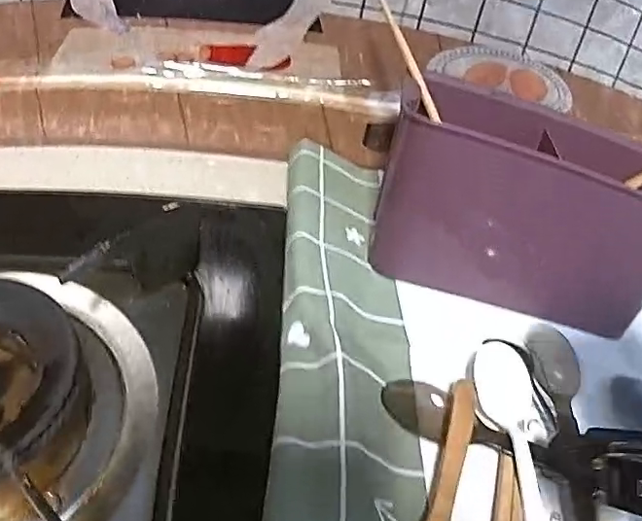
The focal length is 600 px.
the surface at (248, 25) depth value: 402 mm
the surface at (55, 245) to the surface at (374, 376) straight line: 199 mm
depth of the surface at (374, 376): 284 mm
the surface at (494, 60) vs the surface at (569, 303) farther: the surface at (494, 60)
